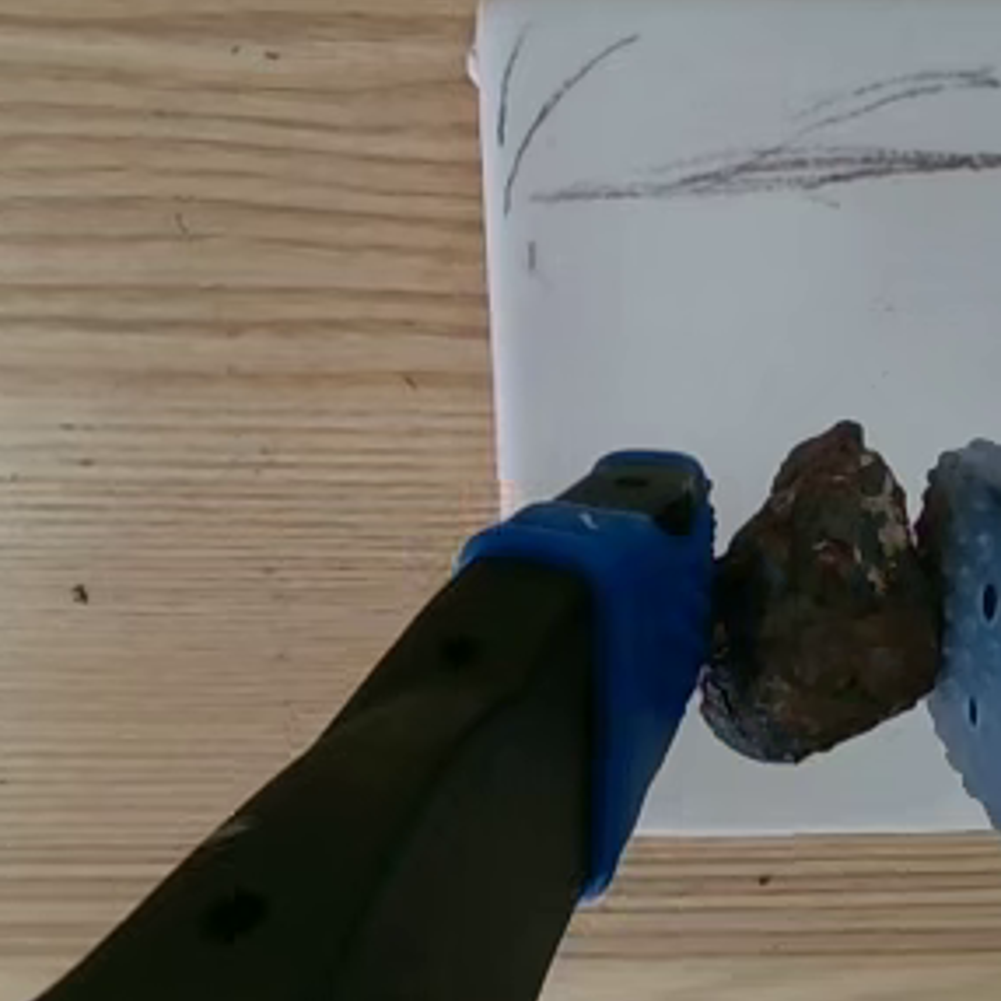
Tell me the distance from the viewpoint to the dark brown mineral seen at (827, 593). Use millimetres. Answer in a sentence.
The dark brown mineral seen at (827, 593) appears at a camera distance of 127 millimetres.
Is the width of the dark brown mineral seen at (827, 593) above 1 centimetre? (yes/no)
yes
